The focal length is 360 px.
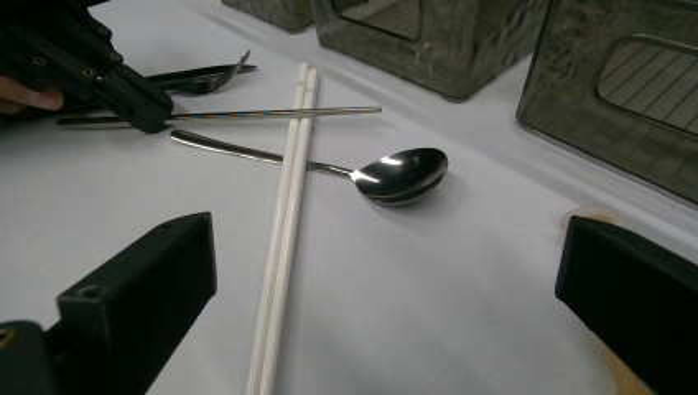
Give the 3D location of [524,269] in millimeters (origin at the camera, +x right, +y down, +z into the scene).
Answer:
(72, 29, 147)

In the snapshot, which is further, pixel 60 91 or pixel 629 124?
pixel 60 91

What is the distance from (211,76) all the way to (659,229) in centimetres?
29.8

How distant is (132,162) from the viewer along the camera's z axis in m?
0.231

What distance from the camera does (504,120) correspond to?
21.0 cm

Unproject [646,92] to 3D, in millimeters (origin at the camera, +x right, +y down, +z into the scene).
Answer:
(179, -63, 213)

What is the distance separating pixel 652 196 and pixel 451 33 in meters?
0.128

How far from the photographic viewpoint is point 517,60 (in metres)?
0.248

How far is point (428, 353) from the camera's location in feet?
0.427

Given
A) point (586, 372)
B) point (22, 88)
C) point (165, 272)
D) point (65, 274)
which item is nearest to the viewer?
point (165, 272)

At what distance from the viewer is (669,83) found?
0.217 m

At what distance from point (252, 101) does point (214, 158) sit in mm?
62

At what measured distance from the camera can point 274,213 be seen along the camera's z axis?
18.6 centimetres

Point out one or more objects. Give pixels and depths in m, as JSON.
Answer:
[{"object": "metal chopstick", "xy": [247, 114], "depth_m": 0.243}, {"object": "spoon", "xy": [404, 175], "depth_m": 0.169}, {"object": "white chopsticks", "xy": [288, 204], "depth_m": 0.188}]

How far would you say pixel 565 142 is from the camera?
188 mm

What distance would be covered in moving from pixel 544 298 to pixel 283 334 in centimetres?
10.3

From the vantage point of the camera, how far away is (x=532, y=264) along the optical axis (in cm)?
14.8

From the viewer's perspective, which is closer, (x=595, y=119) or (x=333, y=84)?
(x=595, y=119)
